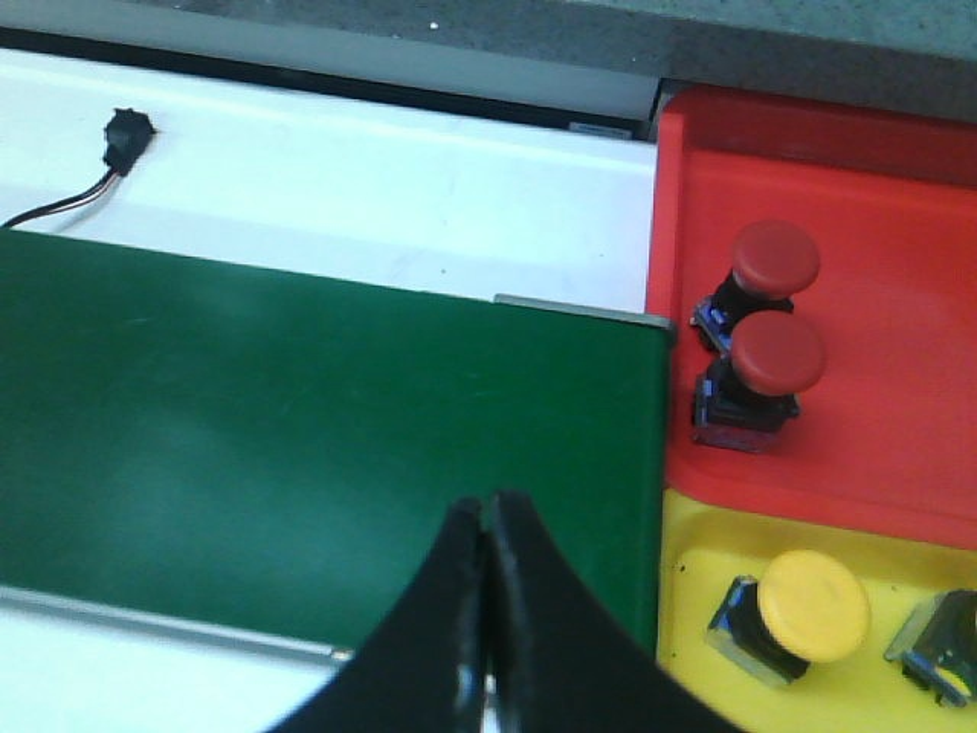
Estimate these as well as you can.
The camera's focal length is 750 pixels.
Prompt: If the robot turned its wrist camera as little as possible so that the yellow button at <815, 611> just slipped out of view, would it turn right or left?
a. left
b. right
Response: a.

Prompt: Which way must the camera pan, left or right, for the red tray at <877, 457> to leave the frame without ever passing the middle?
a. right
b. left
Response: b.

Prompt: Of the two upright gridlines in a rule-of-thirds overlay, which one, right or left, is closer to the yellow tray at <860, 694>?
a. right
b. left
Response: a.

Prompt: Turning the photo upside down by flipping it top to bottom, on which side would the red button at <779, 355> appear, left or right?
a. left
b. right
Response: b.

